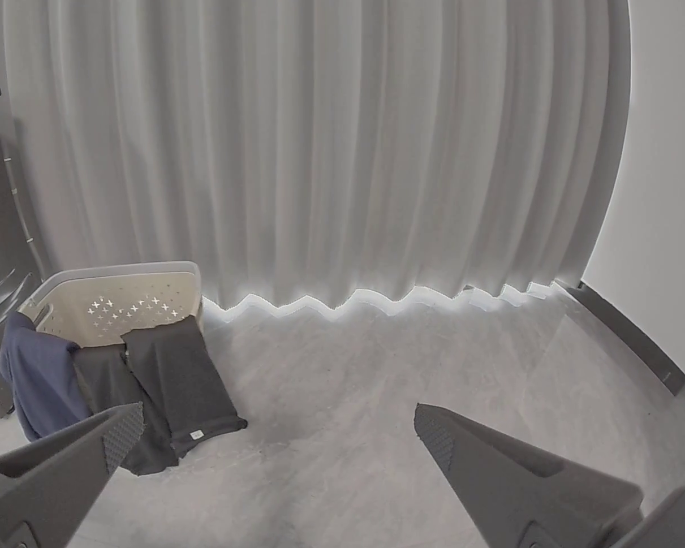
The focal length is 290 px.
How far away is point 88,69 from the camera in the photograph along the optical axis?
1.683 ft

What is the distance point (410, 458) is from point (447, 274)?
2.333ft

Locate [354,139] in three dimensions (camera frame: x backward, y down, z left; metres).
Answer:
(-0.782, -0.370, -0.043)

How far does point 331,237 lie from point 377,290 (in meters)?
0.317

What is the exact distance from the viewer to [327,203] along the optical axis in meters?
0.915

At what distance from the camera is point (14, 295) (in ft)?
1.609

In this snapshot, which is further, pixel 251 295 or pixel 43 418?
pixel 251 295

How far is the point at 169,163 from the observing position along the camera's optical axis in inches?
28.20

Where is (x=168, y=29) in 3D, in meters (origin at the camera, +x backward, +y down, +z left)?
(-0.542, -0.661, 0.426)

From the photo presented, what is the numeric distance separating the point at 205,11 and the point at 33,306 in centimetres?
81.5

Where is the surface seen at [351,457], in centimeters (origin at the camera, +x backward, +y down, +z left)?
(-61.9, 41.3, -3.6)

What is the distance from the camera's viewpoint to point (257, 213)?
89.4cm

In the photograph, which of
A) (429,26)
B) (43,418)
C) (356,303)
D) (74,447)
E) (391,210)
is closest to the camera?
(74,447)

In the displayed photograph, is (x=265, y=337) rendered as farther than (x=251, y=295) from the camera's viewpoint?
No

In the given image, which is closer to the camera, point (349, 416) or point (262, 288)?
point (349, 416)

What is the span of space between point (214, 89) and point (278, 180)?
309 millimetres

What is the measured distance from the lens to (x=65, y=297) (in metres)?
0.494

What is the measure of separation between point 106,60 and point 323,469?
122.7cm

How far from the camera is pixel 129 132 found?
2.191 ft

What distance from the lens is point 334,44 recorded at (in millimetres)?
680

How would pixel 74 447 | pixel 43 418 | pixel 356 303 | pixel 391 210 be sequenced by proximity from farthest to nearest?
pixel 356 303
pixel 391 210
pixel 43 418
pixel 74 447

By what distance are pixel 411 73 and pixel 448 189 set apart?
392 millimetres

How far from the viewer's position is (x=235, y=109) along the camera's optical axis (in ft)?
2.304
